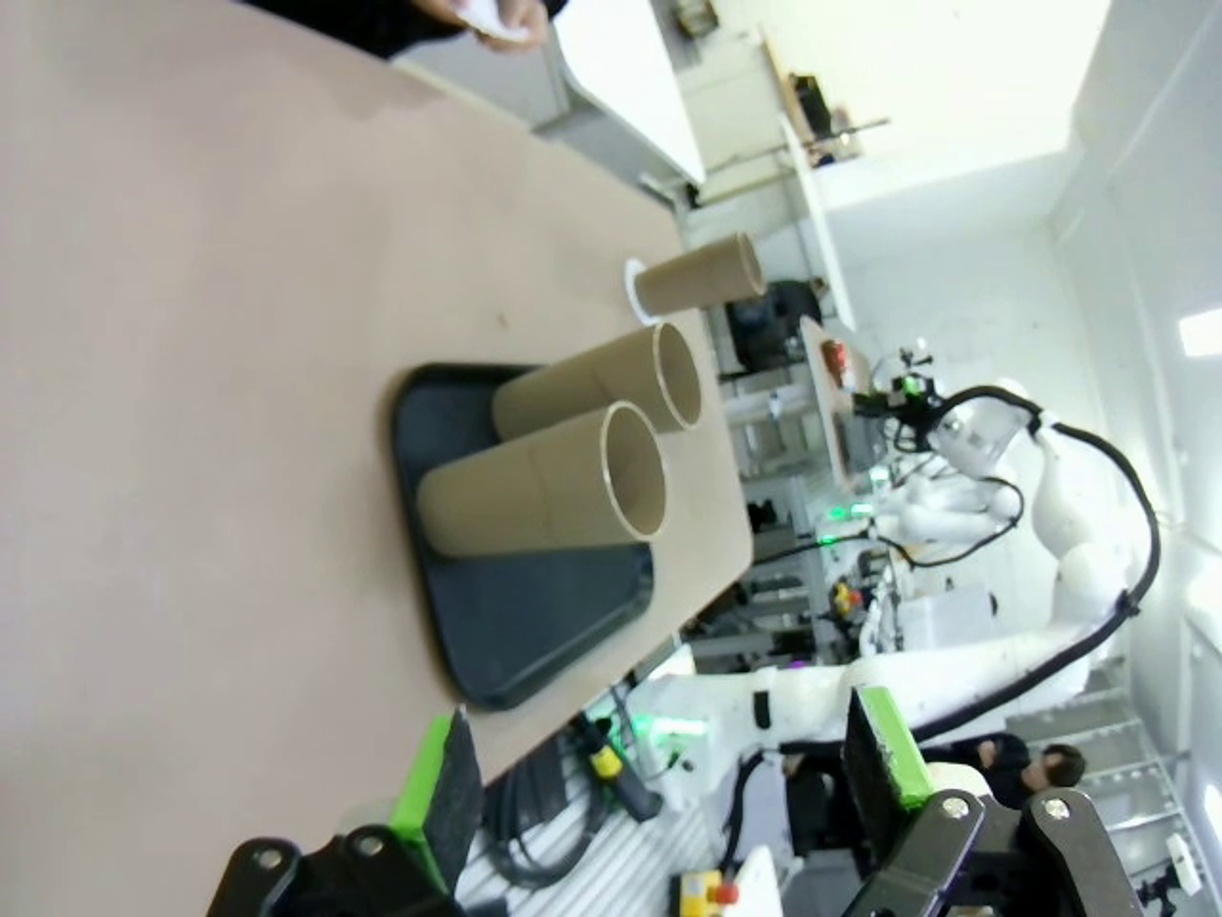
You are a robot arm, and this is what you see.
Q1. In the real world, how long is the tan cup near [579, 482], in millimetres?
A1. 168 mm

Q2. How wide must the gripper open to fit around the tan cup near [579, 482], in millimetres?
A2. 71 mm

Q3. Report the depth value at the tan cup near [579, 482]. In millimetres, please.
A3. 392 mm

